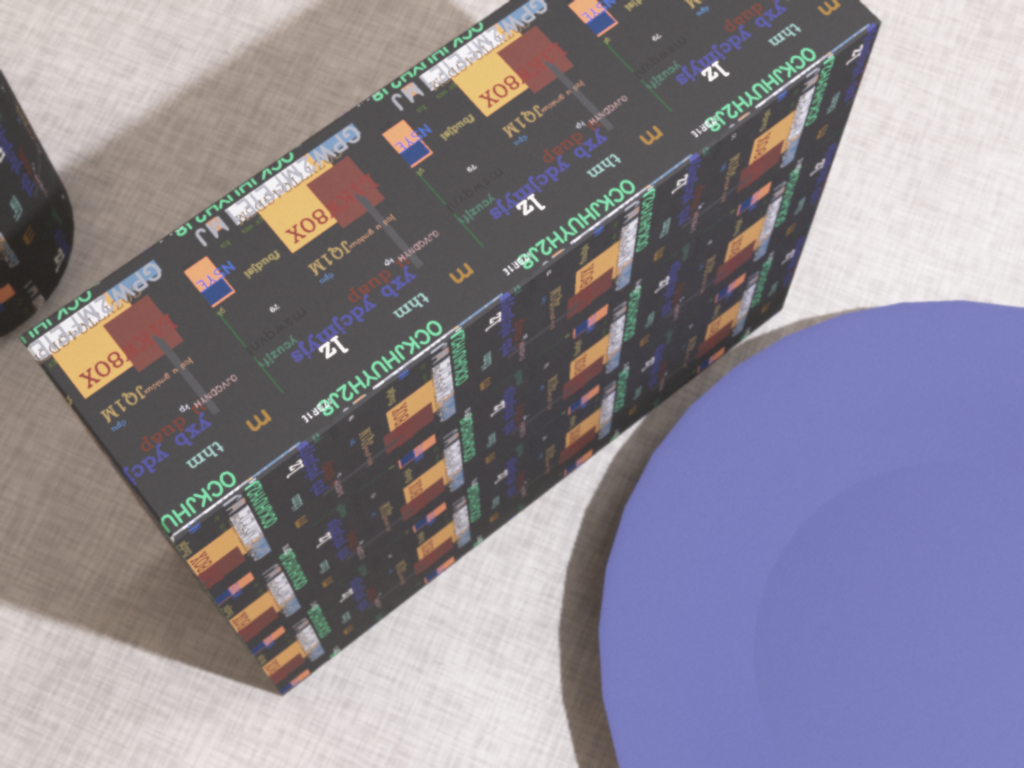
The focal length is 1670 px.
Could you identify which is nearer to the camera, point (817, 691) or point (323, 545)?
point (323, 545)

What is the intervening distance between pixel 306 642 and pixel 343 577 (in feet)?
0.12

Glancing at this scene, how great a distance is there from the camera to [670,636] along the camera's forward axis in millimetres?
491

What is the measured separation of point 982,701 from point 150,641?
0.25 meters

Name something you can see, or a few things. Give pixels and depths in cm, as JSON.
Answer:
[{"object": "box", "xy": [455, 297], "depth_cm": 36.5}]

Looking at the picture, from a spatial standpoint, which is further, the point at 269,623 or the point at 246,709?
the point at 246,709

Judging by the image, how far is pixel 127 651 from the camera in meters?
0.51

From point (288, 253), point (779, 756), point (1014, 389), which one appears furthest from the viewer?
point (1014, 389)

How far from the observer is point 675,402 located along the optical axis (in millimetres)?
533

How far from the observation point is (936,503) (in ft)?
1.69

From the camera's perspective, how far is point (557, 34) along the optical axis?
0.39m

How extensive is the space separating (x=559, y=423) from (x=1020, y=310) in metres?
0.15

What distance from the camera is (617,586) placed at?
0.49 metres

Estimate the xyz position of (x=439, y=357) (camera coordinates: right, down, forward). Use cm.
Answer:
(-1.6, -0.6, 36.6)

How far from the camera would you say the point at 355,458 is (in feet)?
1.25

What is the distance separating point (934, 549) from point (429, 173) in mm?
222

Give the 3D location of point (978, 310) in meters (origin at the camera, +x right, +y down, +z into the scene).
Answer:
(0.144, -0.023, 0.518)

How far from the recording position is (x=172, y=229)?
557 mm
